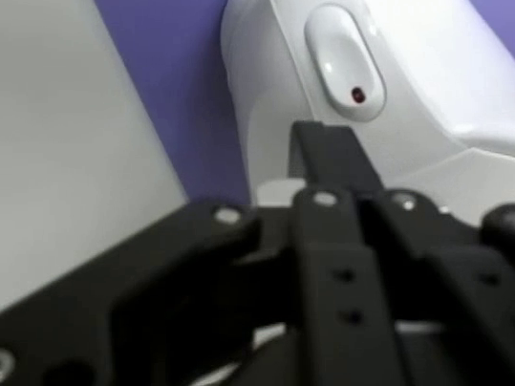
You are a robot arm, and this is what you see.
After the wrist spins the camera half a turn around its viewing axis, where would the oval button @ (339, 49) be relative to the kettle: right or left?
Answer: Right.
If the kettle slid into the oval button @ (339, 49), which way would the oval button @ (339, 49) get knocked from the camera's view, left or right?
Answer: Left.
